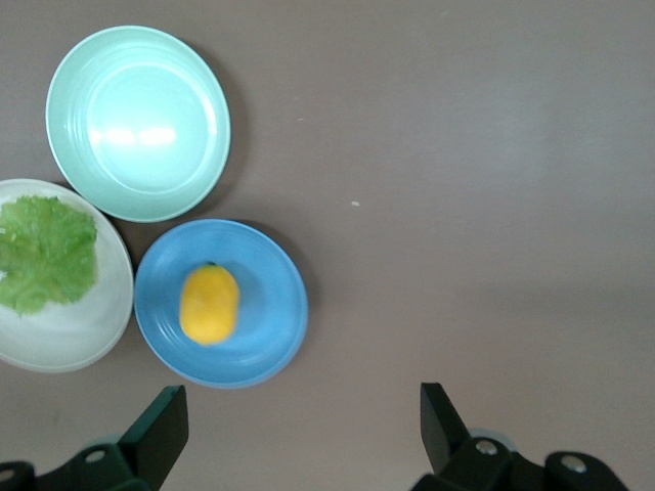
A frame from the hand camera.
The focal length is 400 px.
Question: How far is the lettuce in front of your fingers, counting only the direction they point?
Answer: about 26.3 centimeters

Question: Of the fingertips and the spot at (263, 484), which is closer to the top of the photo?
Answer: the fingertips

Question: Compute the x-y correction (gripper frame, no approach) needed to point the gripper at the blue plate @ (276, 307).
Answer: left 4.7 centimeters / down 4.3 centimeters

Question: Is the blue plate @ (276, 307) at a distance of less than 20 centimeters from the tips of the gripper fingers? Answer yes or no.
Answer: no

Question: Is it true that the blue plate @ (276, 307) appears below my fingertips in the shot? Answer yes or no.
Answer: no

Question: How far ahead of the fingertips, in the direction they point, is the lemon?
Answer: about 24.1 centimeters

